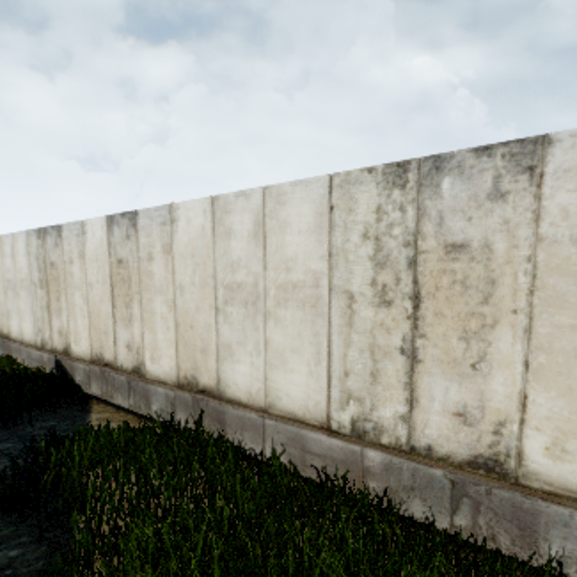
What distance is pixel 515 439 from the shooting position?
15.7 ft

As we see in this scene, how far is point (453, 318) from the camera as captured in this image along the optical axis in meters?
5.34

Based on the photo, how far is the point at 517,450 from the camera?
188 inches

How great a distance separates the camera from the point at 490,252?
16.6ft

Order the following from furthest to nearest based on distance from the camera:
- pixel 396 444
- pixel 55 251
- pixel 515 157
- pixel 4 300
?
pixel 4 300 > pixel 55 251 > pixel 396 444 > pixel 515 157

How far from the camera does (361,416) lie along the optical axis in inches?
246

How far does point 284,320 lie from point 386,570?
12.4ft

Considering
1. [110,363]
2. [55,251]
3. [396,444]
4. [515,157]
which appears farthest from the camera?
[55,251]

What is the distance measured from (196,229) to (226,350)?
1891 millimetres

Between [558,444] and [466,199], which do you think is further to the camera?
[466,199]

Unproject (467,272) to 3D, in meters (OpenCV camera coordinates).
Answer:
(1.65, -0.13, 5.24)

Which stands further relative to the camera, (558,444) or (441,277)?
(441,277)

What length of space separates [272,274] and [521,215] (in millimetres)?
3414

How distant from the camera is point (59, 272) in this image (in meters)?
13.5

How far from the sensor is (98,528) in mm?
5598

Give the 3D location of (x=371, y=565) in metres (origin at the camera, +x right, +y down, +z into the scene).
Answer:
(0.67, 2.21, 4.22)

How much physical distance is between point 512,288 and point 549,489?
176cm

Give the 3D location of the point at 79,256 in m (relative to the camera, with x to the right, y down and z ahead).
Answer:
(-4.37, -0.58, 12.52)

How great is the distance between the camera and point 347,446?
6367mm

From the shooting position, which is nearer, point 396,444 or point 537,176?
point 537,176

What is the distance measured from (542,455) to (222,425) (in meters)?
4.97

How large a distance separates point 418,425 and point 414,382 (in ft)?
1.45

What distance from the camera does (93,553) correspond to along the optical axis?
4736 mm
